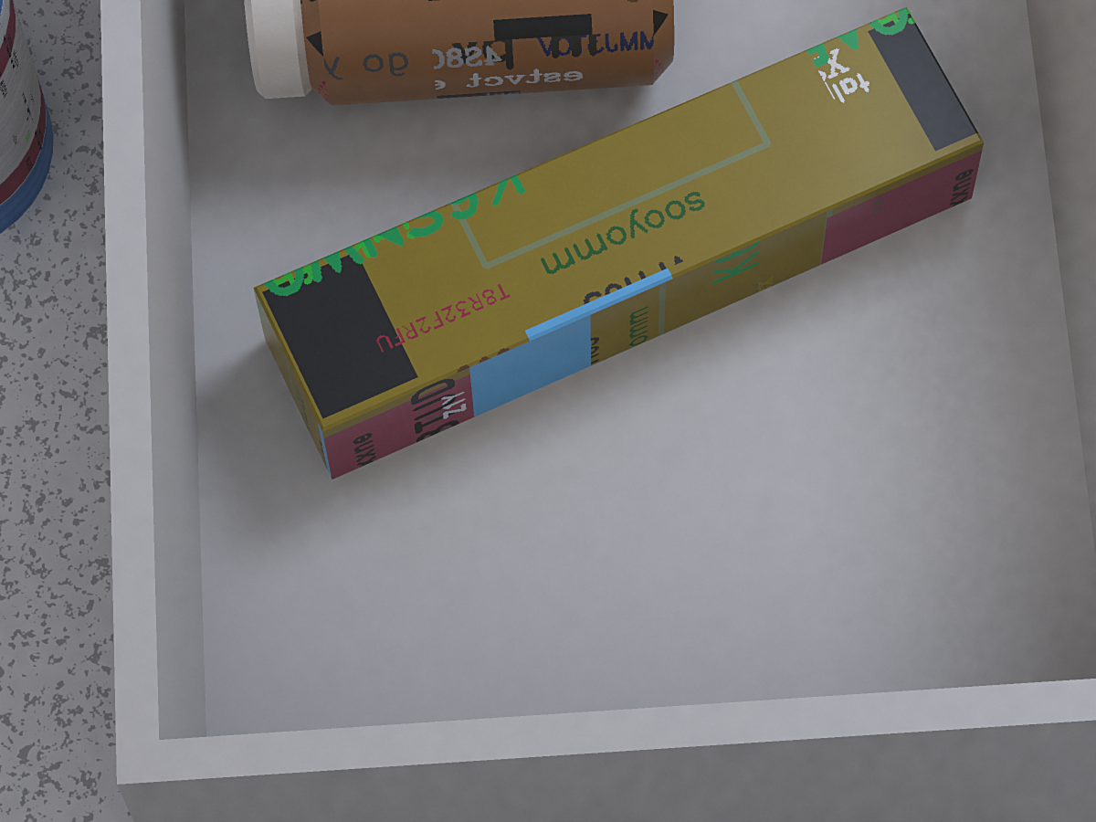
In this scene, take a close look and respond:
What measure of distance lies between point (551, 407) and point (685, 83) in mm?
106

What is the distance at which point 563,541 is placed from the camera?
3.259 ft

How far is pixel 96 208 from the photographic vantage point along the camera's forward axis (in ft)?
3.396

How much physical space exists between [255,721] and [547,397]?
4.73 inches

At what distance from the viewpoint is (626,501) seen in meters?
0.997

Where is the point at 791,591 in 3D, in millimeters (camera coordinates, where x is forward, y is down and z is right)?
(987, 48, 65)

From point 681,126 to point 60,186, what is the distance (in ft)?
0.586

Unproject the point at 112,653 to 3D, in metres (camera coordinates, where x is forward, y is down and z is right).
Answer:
(0.987, 0.065, -0.117)

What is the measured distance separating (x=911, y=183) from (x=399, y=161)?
145 mm

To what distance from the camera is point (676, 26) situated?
41.34 inches

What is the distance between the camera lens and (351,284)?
0.981 meters

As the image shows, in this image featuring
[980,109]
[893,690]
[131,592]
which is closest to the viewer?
[131,592]

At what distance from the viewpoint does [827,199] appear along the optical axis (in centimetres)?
98.8

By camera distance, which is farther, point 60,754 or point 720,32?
point 720,32

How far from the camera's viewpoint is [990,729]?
0.852m

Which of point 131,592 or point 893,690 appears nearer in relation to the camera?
point 131,592

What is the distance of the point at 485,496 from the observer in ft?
3.276
